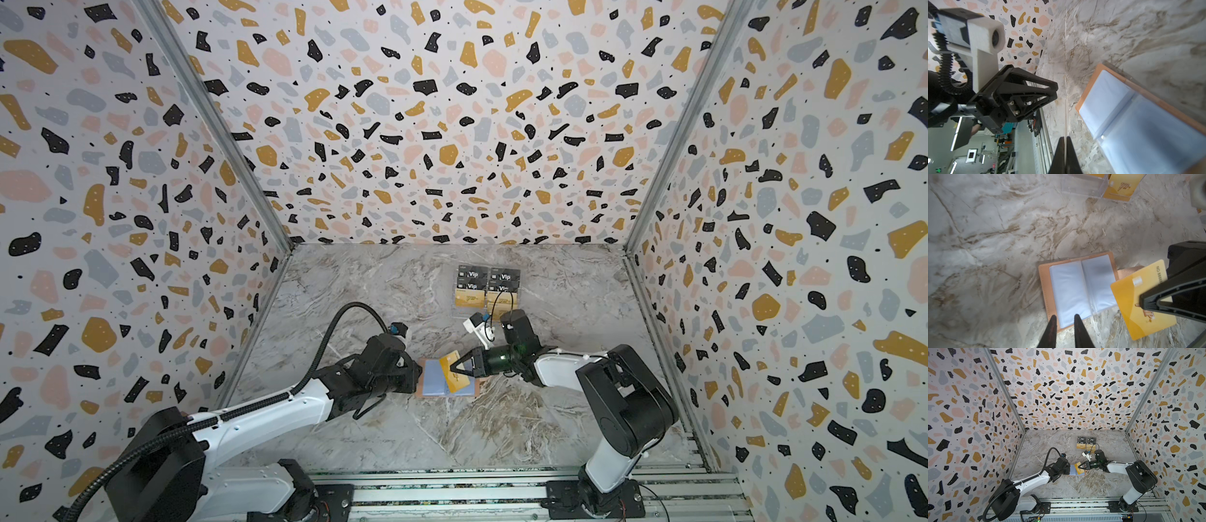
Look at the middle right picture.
distance from the card holder seen at (x=1069, y=291) to the gold card seen at (x=1126, y=302) - 85 millimetres
the surface at (x=1083, y=269) depth (from camera) - 183 millimetres
measured depth of the gold card seen at (x=1126, y=302) - 107 millimetres
the card holder seen at (x=1069, y=291) range from camera - 167 millimetres
sensor-to-surface at (x=1042, y=283) distance - 156 millimetres
